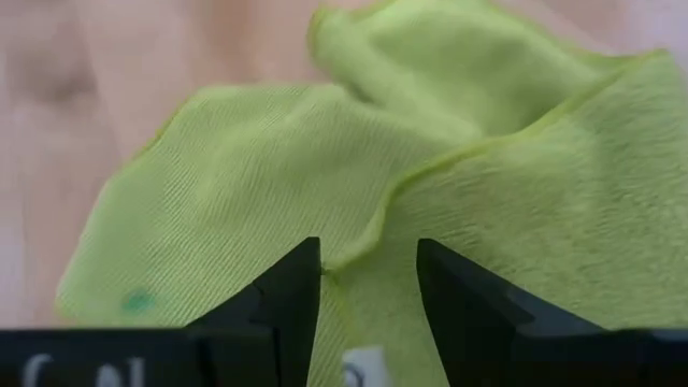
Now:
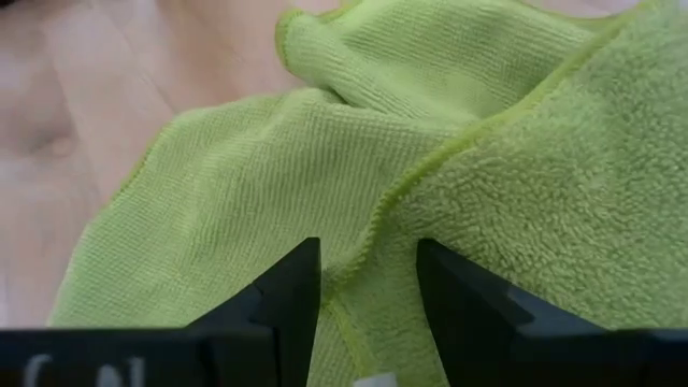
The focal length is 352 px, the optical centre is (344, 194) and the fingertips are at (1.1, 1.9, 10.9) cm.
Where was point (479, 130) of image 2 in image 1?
[484, 147]
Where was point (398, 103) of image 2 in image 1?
[414, 110]
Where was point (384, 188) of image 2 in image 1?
[392, 184]
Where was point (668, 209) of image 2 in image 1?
[634, 238]
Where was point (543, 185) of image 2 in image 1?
[535, 201]
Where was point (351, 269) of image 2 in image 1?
[352, 259]
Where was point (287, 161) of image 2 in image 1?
[307, 149]
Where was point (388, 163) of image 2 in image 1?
[399, 162]
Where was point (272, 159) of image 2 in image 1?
[290, 145]
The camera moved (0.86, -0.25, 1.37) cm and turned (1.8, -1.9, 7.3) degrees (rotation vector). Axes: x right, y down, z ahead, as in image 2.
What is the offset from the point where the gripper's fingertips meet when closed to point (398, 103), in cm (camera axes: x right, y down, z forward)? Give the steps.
Match in image 1: (414, 110)
Lens distortion: small
Without the rotation = (414, 110) rotated by (-1.8, 1.9, -7.3) degrees = (415, 112)
Disparity in x = 415 - 398 = 17 px
Pixels from centre = 415 - 344 = 71 px
Depth = (focal length * move right - pixels from centre * move ahead) / disparity = (352 * 0.86 - 71 * 1.37) / 17 = (302.72 - 97.27) / 17 = 205.45 / 17 = 12.1 cm
Right of the camera = (x - centre x) * depth / focal length = (398 - 344) * 12.1 / 352 = 1.9 cm
Down from the camera = (y - centre y) * depth / focal length = (103 - 194) * 12.1 / 352 = -3.1 cm
Offset = (right, down, depth) - fingertips = (1.9, -3.1, 12.1) - (1.1, 1.9, 10.9) = (0.8, -5.0, 1.2) cm
Would the fingertips close on that exact spot? no
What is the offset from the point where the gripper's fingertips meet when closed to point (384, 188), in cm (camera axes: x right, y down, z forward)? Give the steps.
Match in image 1: (392, 184)
Lens distortion: small
Without the rotation = (392, 184) rotated by (-1.8, 1.9, -7.3) degrees = (403, 188)
Disparity in x = 403 - 384 = 19 px
Pixels from centre = 403 - 344 = 59 px
Depth = (focal length * move right - pixels from centre * move ahead) / disparity = (352 * 0.86 - 59 * 1.37) / 19 = (302.72 - 80.83) / 19 = 221.89 / 19 = 11.7 cm
Right of the camera = (x - centre x) * depth / focal length = (384 - 344) * 11.7 / 352 = 1.3 cm
Down from the camera = (y - centre y) * depth / focal length = (188 - 194) * 11.7 / 352 = -0.2 cm
Offset = (right, down, depth) - fingertips = (1.3, -0.2, 11.7) - (1.1, 1.9, 10.9) = (0.2, -2.1, 0.8) cm
Would the fingertips close on that exact spot? maybe
